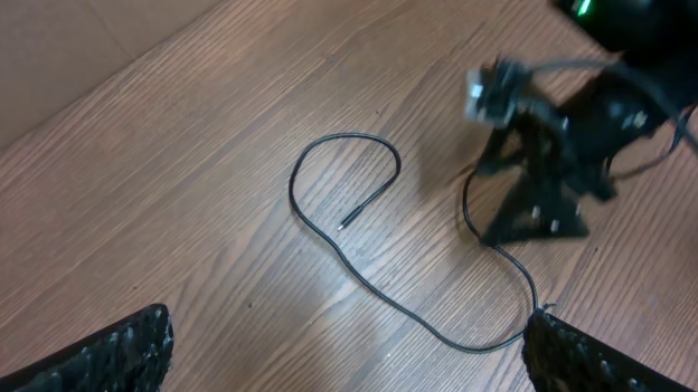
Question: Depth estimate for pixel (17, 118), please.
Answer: Roughly 40.3 centimetres

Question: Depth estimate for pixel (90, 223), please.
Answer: Roughly 39.6 centimetres

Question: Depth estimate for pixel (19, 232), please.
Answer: Roughly 39.0 centimetres

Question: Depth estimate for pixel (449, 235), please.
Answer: Roughly 41.6 centimetres

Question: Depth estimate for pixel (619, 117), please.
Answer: Roughly 25.8 centimetres

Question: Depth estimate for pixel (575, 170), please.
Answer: Roughly 26.5 centimetres

